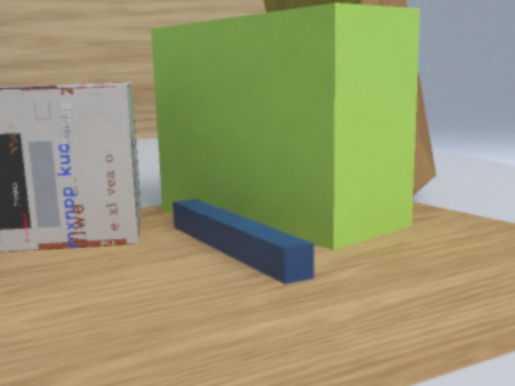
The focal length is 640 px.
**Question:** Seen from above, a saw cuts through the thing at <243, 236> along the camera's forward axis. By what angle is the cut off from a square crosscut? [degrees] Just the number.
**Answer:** 61

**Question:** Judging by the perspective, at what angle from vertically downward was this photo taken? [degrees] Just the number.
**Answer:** 80

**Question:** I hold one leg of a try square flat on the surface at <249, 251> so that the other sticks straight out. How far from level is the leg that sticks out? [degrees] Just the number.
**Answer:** 0

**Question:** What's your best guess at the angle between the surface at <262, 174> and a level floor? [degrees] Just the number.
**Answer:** 90

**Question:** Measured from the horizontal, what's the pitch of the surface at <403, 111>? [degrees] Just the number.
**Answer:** 90

